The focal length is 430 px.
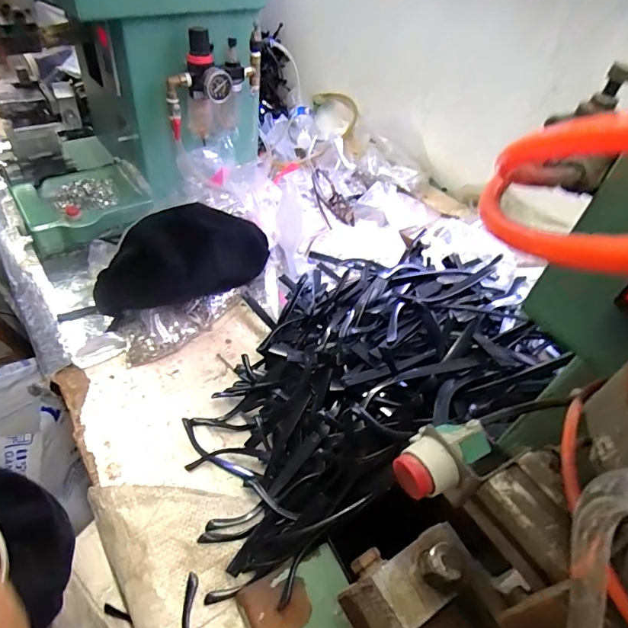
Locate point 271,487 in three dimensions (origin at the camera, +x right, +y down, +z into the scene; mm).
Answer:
(-46, 183, 442)

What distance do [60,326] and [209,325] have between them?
0.727ft

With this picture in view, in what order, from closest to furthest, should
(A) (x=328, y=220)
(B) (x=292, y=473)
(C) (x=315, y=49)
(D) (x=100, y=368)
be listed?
(B) (x=292, y=473)
(D) (x=100, y=368)
(A) (x=328, y=220)
(C) (x=315, y=49)

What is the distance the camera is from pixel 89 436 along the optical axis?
49.1 centimetres

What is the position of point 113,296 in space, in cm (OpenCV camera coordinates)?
(-28.4, -2.5, 57.6)

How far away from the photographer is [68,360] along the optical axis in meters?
0.562

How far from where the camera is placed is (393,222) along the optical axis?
87.5cm

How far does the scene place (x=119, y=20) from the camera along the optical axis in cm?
62.7

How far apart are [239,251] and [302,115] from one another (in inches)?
28.13

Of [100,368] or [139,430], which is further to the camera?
[100,368]

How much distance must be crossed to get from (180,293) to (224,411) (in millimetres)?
181

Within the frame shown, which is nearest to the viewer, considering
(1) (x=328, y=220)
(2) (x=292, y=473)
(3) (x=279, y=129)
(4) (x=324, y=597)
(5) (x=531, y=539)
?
(5) (x=531, y=539)

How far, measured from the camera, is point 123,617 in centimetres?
44.4

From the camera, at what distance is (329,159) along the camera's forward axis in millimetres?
1048

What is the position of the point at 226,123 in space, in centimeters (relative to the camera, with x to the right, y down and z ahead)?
(-17.2, -36.7, 82.4)

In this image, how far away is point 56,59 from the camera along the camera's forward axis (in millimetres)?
1322

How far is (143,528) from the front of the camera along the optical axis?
39.7 centimetres

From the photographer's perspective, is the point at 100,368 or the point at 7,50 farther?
the point at 7,50

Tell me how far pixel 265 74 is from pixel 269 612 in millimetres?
1451

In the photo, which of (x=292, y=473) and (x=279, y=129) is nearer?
(x=292, y=473)

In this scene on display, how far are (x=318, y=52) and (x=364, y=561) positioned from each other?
1.486 metres

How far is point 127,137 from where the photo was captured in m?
0.824

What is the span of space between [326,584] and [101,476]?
26.9 cm
